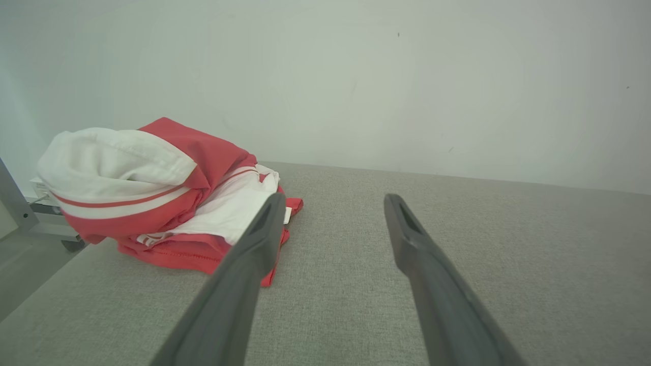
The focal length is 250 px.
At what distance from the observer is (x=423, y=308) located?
7.1 centimetres

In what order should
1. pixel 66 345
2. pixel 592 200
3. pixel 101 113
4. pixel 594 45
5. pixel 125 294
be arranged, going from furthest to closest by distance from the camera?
pixel 101 113 → pixel 594 45 → pixel 592 200 → pixel 125 294 → pixel 66 345

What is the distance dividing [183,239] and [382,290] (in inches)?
7.57

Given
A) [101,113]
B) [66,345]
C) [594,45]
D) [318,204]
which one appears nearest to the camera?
[66,345]

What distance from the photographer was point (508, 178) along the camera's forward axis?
2.168 feet

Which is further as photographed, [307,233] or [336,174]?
[336,174]

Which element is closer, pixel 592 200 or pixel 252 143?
pixel 592 200

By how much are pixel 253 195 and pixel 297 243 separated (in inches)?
2.94

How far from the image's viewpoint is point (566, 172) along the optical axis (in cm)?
64.0

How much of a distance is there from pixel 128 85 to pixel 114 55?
0.072 m

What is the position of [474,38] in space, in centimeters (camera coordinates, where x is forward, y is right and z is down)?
(51.7, 31.9, -33.7)

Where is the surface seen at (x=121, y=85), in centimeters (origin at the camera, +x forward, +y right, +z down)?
(60.1, -52.5, -27.6)

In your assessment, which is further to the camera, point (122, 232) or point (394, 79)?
point (394, 79)

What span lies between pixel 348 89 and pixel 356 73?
0.122ft

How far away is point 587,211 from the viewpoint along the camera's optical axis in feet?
1.247

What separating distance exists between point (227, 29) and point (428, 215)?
573 millimetres

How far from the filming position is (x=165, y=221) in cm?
22.9

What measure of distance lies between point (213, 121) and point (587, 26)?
885 millimetres

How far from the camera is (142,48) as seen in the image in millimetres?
559

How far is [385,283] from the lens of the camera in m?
0.237

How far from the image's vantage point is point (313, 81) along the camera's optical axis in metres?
0.575

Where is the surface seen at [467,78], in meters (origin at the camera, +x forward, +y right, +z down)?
(0.553, 0.322, -0.264)

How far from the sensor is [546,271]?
258 mm
